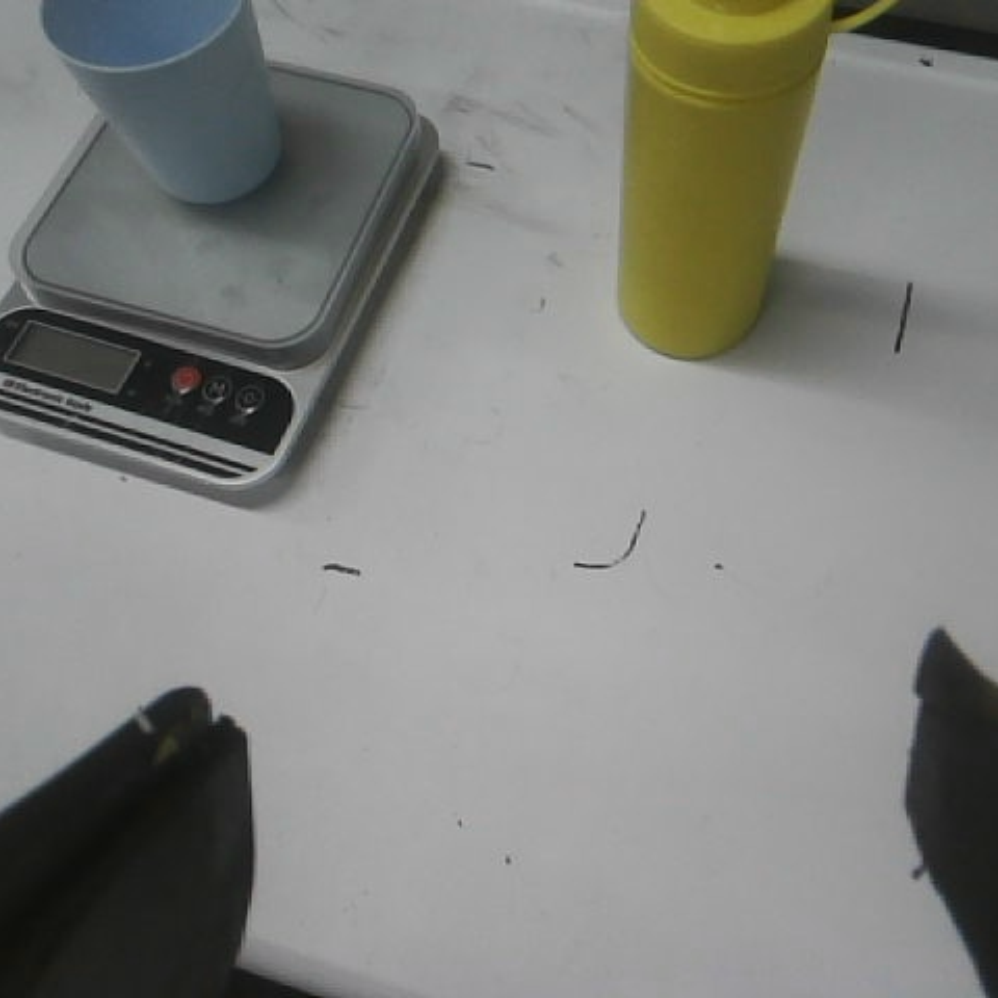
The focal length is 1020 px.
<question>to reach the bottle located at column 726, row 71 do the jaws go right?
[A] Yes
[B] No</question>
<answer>A</answer>
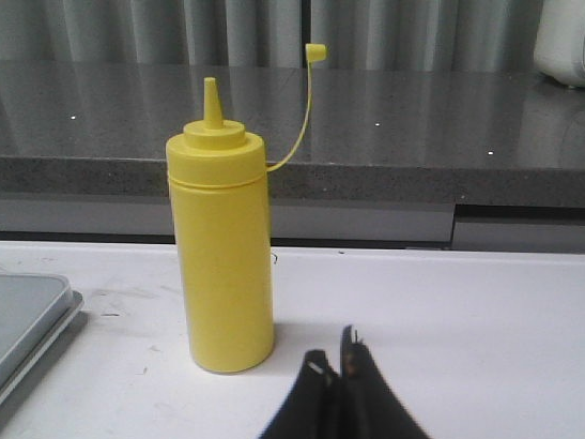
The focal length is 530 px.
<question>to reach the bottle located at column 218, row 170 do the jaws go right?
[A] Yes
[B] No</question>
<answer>B</answer>
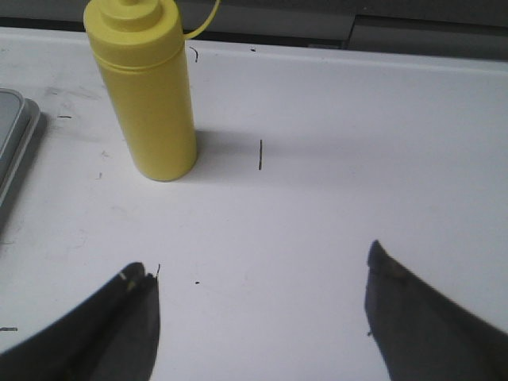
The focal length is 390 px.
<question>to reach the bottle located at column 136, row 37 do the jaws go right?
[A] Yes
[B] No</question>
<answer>B</answer>
